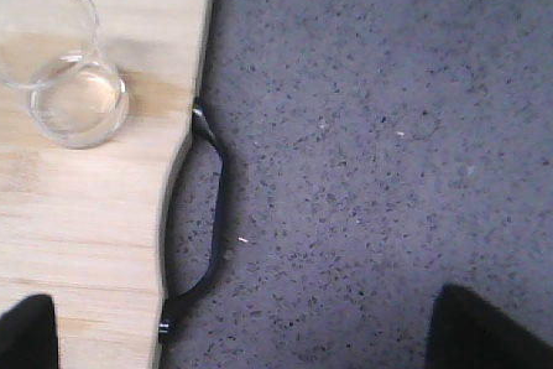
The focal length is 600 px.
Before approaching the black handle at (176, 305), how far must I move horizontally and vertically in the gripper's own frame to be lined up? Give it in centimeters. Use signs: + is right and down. -3.0, 7.2
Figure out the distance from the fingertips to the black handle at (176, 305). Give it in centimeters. 14.3
